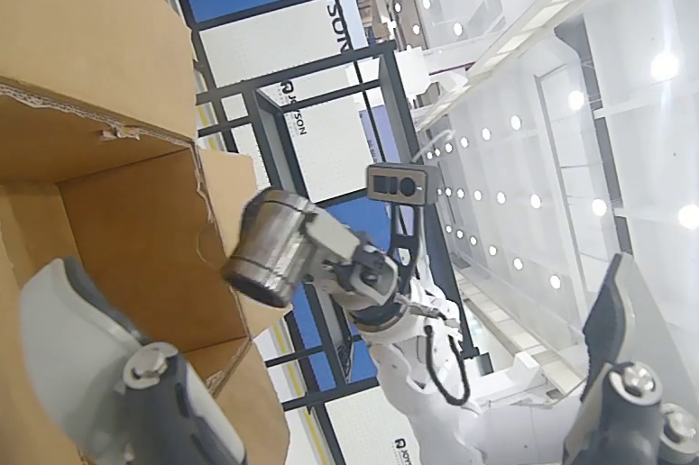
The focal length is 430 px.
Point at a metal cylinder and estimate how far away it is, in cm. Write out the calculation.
Location: (272, 254)
Edges: (255, 299), (293, 194)
Size in pixels = sqrt((293 - 255)^2 + (299 - 194)^2) = 112 px
Physical size: about 7.7 cm
Depth = focal length * physical size / size in pixels = 430 * 7.7 / 112 = 29.6 cm
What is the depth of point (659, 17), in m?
3.958
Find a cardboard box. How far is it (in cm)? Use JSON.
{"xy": [56, 142], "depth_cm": 31.6}
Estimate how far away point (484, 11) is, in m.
5.494
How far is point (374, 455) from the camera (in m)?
3.200
